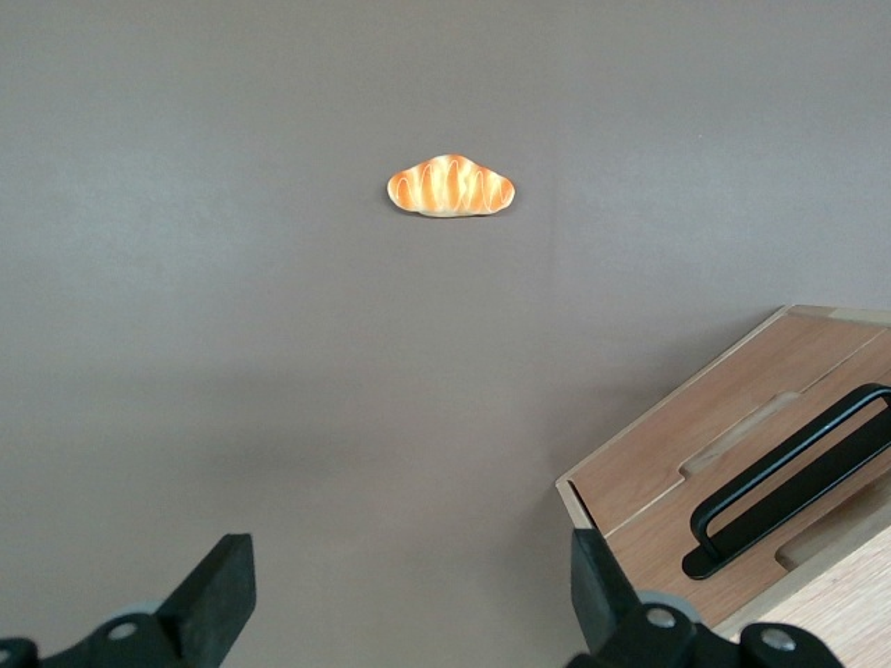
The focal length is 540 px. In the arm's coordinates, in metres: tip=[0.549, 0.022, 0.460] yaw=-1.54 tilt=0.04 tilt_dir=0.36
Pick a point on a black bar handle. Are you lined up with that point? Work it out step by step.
Black bar handle: at (868, 393)
Where the gripper would land: (441, 335)
Gap right in the picture: about 0.295 m
Gap up in the picture: about -0.012 m
Picture right, in the arm's axes = (cos(yaw), sin(yaw)) = (cos(-1.54), sin(-1.54)) = (0.031, -1.000)
Picture up, in the arm's axes = (-sin(yaw), cos(yaw)) = (1.000, 0.031)
Move = gap right * picture right + gap up * picture up = 0.295 * (0.031, -1.000) + (-0.012) * (1.000, 0.031) = (-0.003, -0.295) m
Goal = tip + move = (0.549, 0.022) + (-0.003, -0.295) = (0.546, -0.273) m
Length of the move = sqrt((-0.003)^2 + (-0.295)^2) = 0.295 m
Lined up (within 0.02 m)? 0.295 >= 0.02, so no
